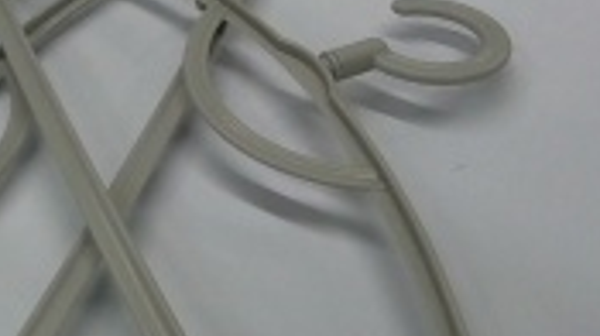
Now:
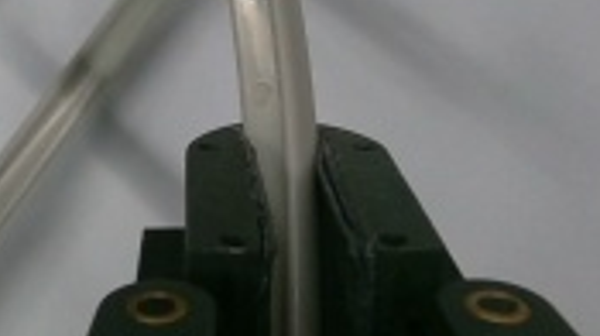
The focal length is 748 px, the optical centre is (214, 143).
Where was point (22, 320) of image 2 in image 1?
out of view
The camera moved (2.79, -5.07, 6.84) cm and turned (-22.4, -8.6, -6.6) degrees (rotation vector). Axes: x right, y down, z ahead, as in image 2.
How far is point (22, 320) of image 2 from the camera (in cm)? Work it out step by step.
In image 1: out of view, so can't triangulate
Depth by eye ≈ 16.2 cm
